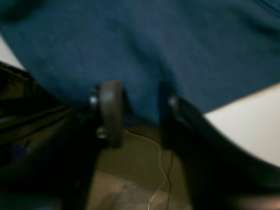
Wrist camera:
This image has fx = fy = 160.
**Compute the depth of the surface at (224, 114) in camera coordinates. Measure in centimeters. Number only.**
11.9

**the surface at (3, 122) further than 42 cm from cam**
no

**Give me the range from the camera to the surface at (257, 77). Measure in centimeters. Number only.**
11.9

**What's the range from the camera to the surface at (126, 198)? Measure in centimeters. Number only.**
94.9

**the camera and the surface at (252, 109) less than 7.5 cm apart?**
no

